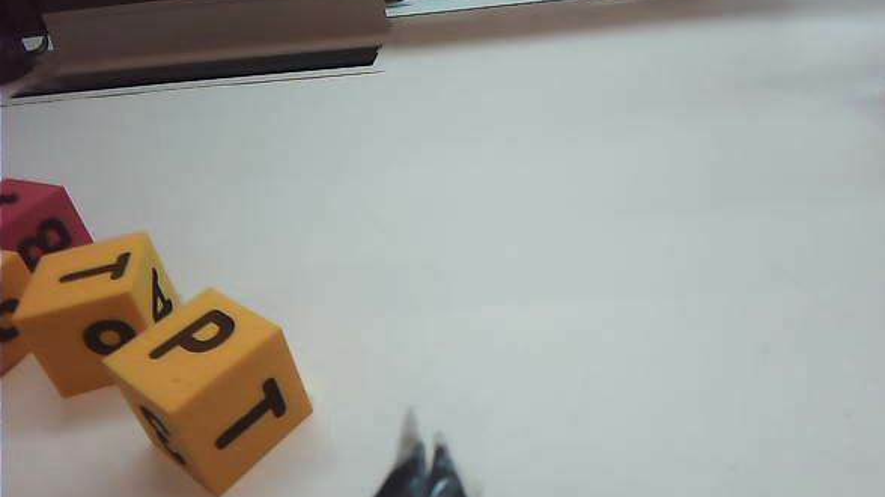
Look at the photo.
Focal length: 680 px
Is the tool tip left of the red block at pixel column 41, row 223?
no
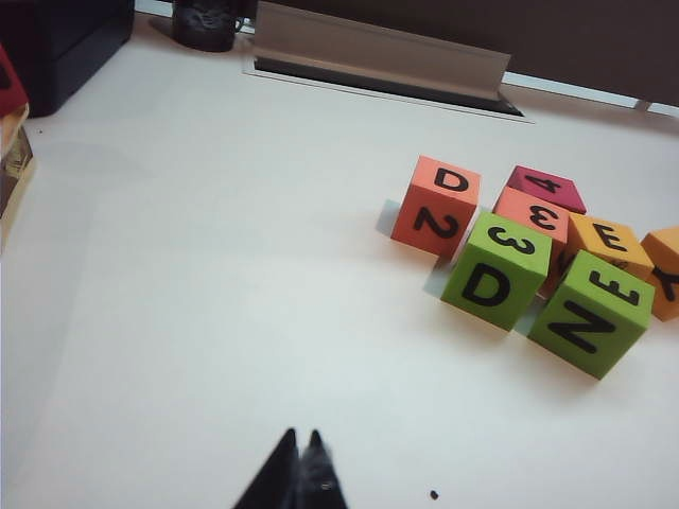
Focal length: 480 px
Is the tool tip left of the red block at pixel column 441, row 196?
yes
